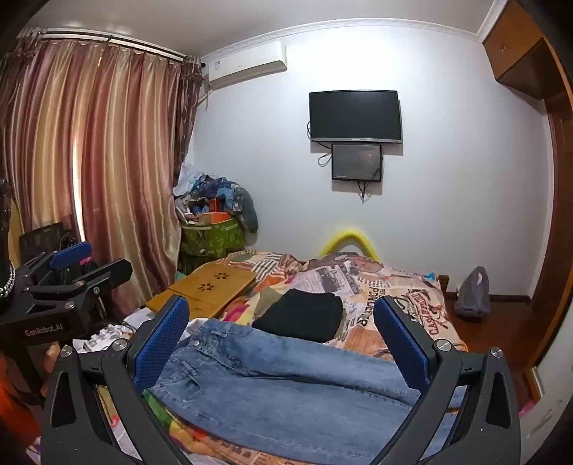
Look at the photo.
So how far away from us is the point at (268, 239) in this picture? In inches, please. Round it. approx. 83 inches
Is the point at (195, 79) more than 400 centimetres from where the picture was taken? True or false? false
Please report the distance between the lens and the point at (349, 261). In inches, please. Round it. approx. 41 inches
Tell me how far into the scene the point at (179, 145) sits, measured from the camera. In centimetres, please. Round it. approx. 200 centimetres
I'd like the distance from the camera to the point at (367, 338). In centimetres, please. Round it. approx. 55 centimetres
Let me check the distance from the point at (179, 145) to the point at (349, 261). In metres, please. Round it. approx. 2.00 metres
